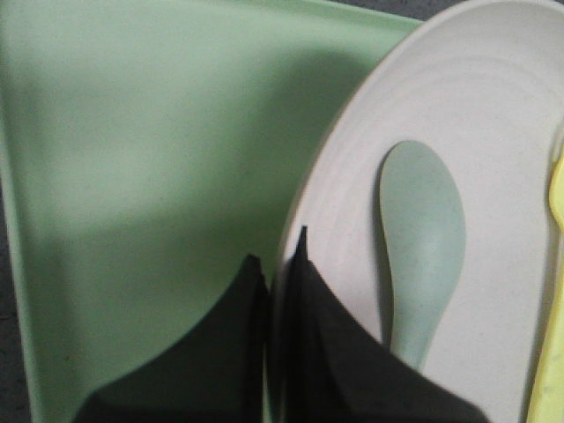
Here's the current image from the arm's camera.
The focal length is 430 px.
pixel <8, 53> camera distance - 15.1 cm.
pixel <31, 103> depth value - 15.5 cm.
pixel <44, 254> distance from pixel <31, 103> - 5.4 cm.
pixel <491, 94> to pixel <8, 53> straight line - 19.1 cm.
farther target (pixel <223, 85>, pixel <44, 254>) - Pixel <223, 85>.
